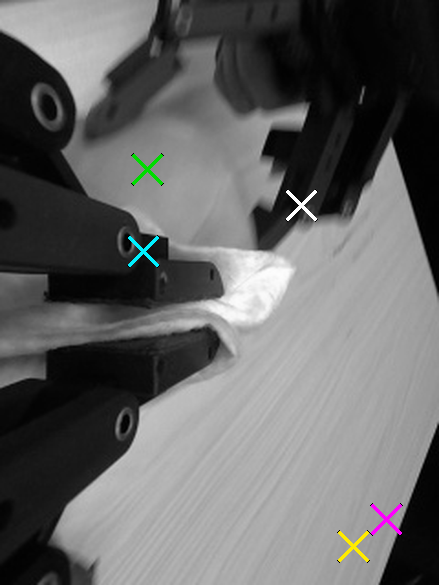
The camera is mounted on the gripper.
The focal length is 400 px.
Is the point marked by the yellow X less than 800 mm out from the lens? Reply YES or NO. YES
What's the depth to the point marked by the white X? Around 165 mm
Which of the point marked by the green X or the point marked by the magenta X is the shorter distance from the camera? The point marked by the green X
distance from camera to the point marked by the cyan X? Around 82 mm
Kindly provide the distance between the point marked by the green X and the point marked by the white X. Around 81 mm
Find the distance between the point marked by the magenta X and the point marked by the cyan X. Around 510 mm
